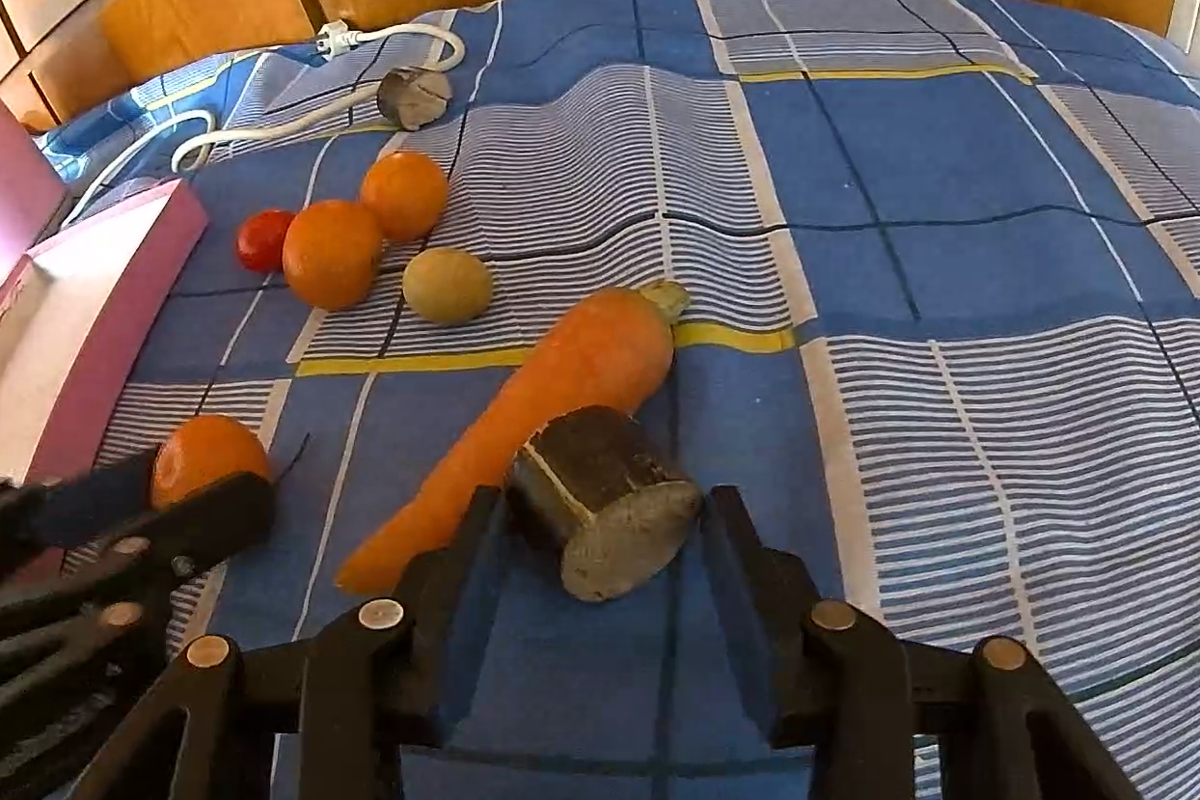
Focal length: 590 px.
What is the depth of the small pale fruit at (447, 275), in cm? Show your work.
Actual size ≈ 2.3 cm
Opposite edges: (447, 248), (447, 323)
Size in the image = 323 - 248 = 75 px
Distance = focal length * actual size / size in the image = 590 * 2.3 / 75 = 18.1 cm
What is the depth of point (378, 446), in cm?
15.8
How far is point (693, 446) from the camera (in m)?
0.142
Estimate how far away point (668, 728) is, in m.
0.098
